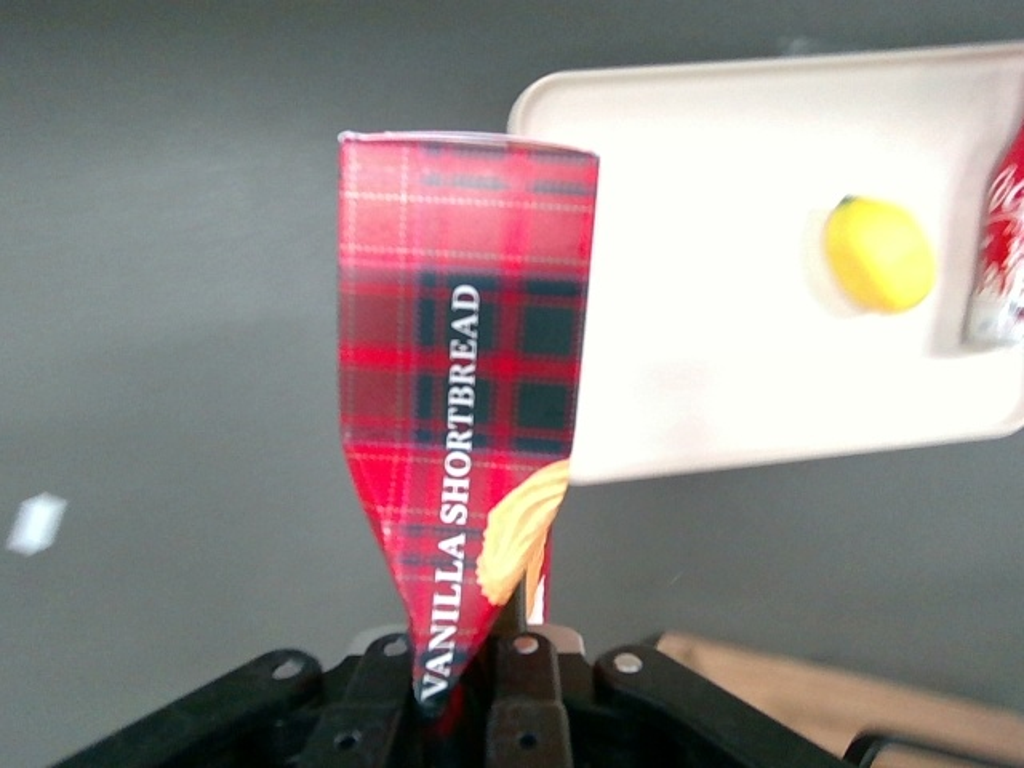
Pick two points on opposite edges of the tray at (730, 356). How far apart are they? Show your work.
Actual span ≈ 27.5 cm
Opposite edges: (764, 61), (790, 460)
Span in pixels = √((790 − 764)² + (460 − 61)²) = 400 px
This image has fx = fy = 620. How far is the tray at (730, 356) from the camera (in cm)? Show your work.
Distance from the camera = focal length × actual span ÷ span in pixels = 620 × 27.5 ÷ 400 = 42.6 cm
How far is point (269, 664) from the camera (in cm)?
10.8
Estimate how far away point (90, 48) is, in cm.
36.6
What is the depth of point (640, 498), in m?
0.46
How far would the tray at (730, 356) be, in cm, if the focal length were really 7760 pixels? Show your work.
Distance from the camera = focal length × actual span ÷ span in pixels = 7760 × 27.5 ÷ 400 = 533.5 cm
